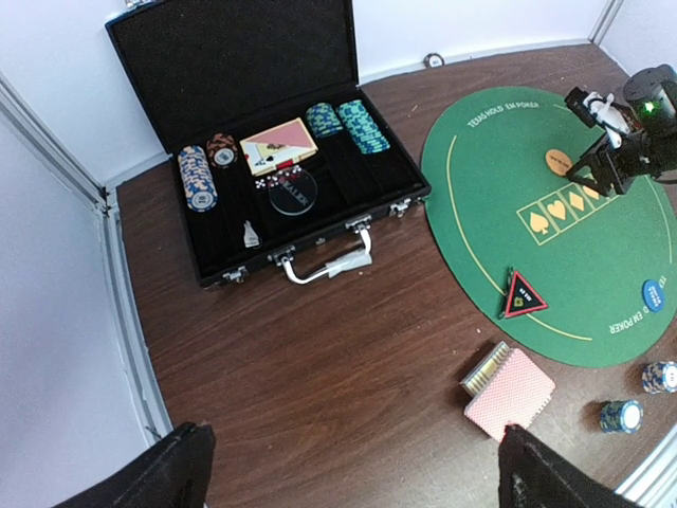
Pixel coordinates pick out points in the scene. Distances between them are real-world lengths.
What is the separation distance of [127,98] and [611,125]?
64.9 centimetres

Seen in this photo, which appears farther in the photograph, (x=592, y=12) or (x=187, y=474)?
(x=592, y=12)

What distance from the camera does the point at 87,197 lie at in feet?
1.507

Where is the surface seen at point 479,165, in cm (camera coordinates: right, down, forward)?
(18.7, -14.1, 46.8)

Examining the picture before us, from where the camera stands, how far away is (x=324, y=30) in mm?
403

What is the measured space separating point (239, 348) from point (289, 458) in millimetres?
134

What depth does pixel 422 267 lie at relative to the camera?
0.415 meters

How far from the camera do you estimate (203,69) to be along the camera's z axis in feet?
1.221

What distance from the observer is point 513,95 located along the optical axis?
530mm

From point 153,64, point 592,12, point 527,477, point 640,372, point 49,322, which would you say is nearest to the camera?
point 527,477

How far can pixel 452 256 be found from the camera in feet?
1.370

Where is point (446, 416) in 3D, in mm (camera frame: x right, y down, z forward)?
(107, 164, 352)

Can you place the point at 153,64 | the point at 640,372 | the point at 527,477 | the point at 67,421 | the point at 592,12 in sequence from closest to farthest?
the point at 527,477 → the point at 67,421 → the point at 153,64 → the point at 640,372 → the point at 592,12

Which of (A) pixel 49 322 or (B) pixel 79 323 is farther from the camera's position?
(B) pixel 79 323

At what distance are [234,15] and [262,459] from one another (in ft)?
1.650

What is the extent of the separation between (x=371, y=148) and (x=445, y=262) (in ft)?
0.567

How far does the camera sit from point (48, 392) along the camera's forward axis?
24.9 cm

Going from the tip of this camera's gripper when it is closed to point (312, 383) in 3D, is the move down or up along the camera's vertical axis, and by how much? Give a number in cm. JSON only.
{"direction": "down", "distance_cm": 7.4}

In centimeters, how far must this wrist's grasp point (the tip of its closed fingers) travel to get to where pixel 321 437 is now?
28.5

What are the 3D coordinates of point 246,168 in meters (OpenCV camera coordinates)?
(-0.134, -0.128, 0.450)

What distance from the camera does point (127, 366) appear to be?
0.409 m

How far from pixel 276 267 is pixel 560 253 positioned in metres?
0.369

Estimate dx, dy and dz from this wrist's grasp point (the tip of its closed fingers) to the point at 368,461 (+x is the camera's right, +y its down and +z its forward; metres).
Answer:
(0.021, 0.154, 0.243)

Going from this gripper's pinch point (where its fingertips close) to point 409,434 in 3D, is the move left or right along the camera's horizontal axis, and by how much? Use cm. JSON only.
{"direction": "right", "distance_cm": 6.5}

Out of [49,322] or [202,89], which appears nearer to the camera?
[49,322]

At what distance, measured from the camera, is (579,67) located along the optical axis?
586 mm

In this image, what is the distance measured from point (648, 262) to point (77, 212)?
2.878ft
